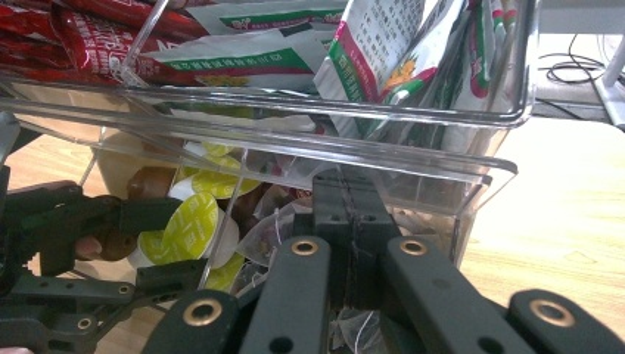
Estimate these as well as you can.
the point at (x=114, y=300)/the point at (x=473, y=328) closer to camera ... the point at (x=473, y=328)
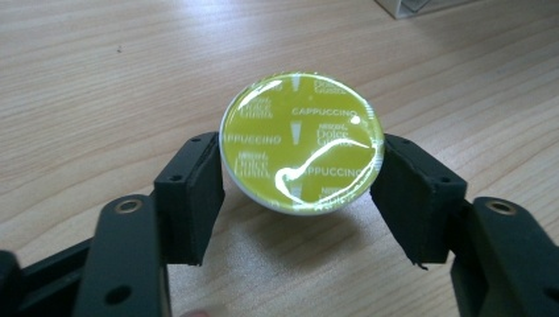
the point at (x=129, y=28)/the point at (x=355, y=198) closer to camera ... the point at (x=355, y=198)
